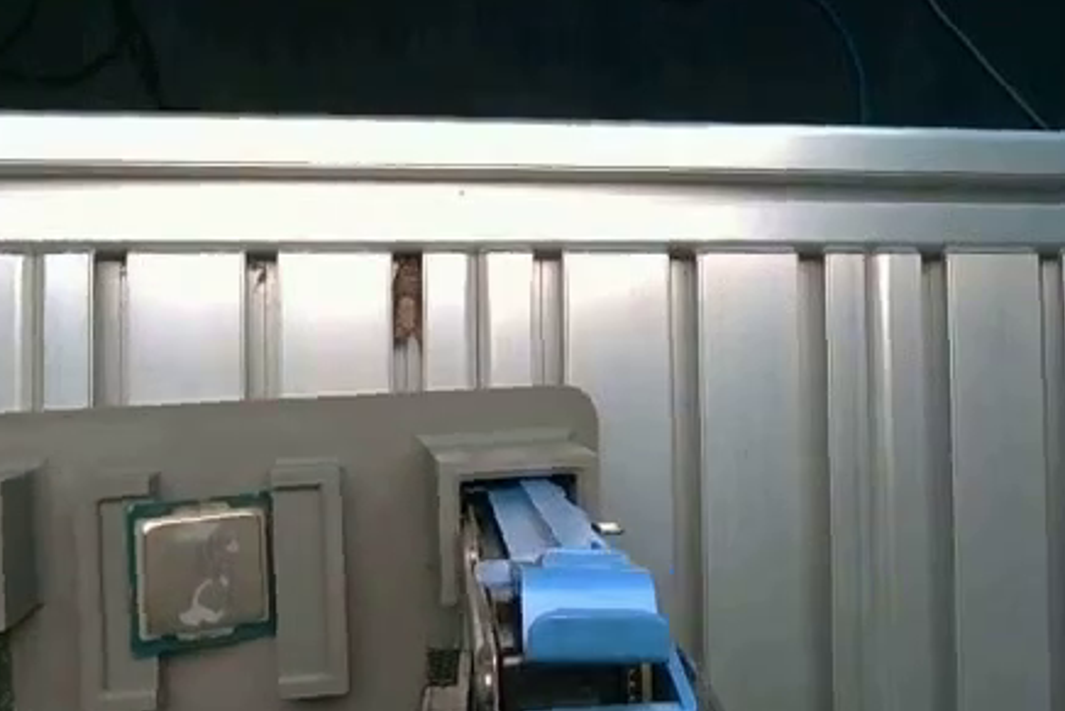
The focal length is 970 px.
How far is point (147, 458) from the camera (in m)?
0.244
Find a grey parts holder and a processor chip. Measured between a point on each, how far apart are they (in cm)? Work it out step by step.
Grey parts holder: pixel (343, 477), depth ≈ 25.4 cm
Processor chip: pixel (201, 555), depth ≈ 24.3 cm
Difference across the image ≈ 3.9 cm
Depth difference = 25.4 − 24.3 = 1.1 cm
Total distance = √(difference across the image² + depth difference²) = √(3.9² + 1.1²) = 4.1 cm
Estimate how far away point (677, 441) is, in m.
0.283
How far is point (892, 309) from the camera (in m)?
0.295
